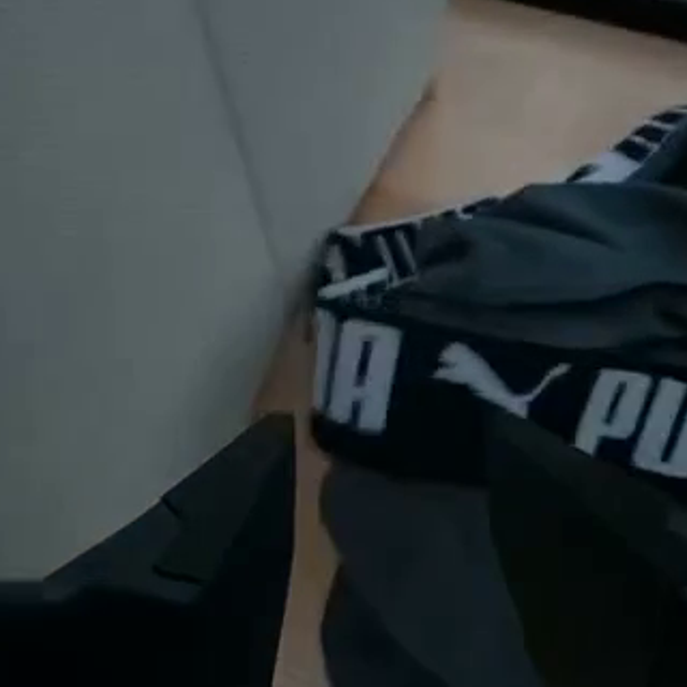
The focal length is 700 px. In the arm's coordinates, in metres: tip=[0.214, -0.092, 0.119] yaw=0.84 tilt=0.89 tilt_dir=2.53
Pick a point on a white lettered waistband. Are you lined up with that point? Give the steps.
White lettered waistband: pixel (662, 393)
Going straight down, the gripper lands at: (409, 546)
Gap right in the picture: about 0.064 m
Gap up in the picture: about 0.030 m
Picture right, in the arm's axes = (cos(yaw), sin(yaw)) = (cos(0.84), sin(0.84)) = (0.667, 0.745)
Picture up, in the arm's axes = (-sin(yaw), cos(yaw)) = (-0.745, 0.667)
Move = gap right * picture right + gap up * picture up = 0.064 * (0.667, 0.745) + 0.030 * (-0.745, 0.667) = (0.020, 0.068) m
New position = tip + move = (0.214, -0.092) + (0.020, 0.068) = (0.234, -0.024) m
Length of the move = sqrt(0.020^2 + 0.068^2) = 0.071 m
Lined up (within 0.02 m)? 0.071 >= 0.02, so no
